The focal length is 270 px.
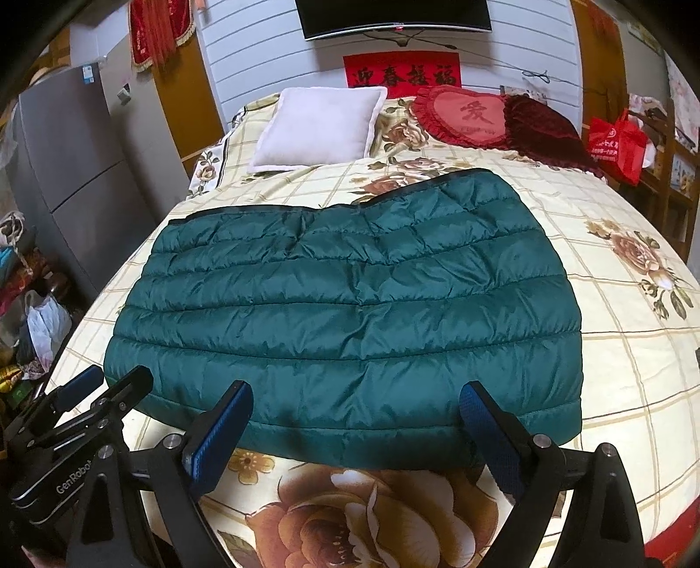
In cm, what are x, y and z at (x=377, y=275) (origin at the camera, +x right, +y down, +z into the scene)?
(1.8, -2.5, 19.6)

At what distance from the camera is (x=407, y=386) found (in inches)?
5.80

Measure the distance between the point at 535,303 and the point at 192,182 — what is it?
1.15m

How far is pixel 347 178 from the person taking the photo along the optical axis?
0.60 metres

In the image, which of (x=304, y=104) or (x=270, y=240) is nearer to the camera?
(x=270, y=240)

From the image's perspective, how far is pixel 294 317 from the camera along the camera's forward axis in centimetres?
17.6

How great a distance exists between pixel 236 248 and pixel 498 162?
725 millimetres

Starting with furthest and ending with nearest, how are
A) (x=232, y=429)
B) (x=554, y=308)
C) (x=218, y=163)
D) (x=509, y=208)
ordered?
(x=218, y=163) > (x=509, y=208) > (x=554, y=308) > (x=232, y=429)

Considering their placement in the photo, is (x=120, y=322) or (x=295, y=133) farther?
(x=295, y=133)

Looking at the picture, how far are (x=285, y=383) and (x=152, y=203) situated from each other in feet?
6.38

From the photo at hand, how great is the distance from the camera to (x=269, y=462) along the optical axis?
19.1cm

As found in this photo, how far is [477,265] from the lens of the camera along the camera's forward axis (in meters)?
0.18

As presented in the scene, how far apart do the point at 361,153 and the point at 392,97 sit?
462mm

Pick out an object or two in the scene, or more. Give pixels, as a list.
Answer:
- cream floral checked sheet (613, 350)

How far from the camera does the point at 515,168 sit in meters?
0.55

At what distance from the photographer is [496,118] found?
2.504 ft

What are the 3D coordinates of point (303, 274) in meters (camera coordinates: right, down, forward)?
(-0.035, -0.026, 0.193)

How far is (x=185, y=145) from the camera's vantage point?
3.457ft
